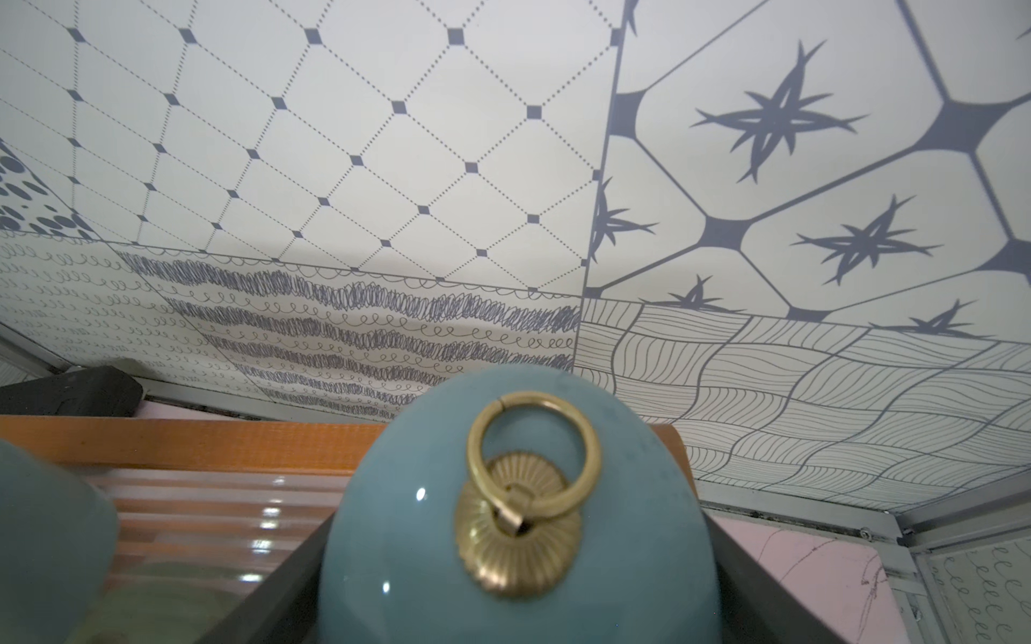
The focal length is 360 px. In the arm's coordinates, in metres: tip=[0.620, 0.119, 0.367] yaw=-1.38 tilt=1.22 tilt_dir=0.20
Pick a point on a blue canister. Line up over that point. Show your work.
Blue canister: pixel (635, 591)
Spot straight below the gripper: (512, 520)
Offset right in the picture ≈ 0.021 m
Offset up in the picture ≈ -0.019 m
Picture right, in the arm's axes = (cos(yaw), sin(yaw)) = (cos(-1.38), sin(-1.38)) = (0.190, -0.982)
Picture up, in the arm's axes = (-sin(yaw), cos(yaw)) = (0.982, 0.190)
Move = offset right × picture right + offset up × picture up = 0.021 × (0.190, -0.982) + (-0.019) × (0.982, 0.190) = (-0.015, -0.024) m
Target = tip + move = (0.620, 0.119) + (-0.015, -0.024) = (0.605, 0.095) m
Distance to move = √((-0.015)² + (-0.024)²) = 0.028 m
Lined up to begin with (within 0.02 m)? 0.028 ≥ 0.02, so no
